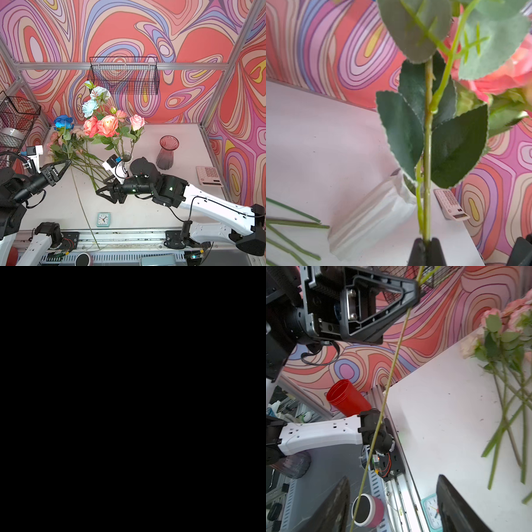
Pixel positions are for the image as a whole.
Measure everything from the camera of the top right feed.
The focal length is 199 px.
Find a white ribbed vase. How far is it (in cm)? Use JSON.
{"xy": [372, 219], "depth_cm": 35.3}
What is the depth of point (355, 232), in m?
0.373
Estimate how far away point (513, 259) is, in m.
0.215
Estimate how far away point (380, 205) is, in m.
0.341
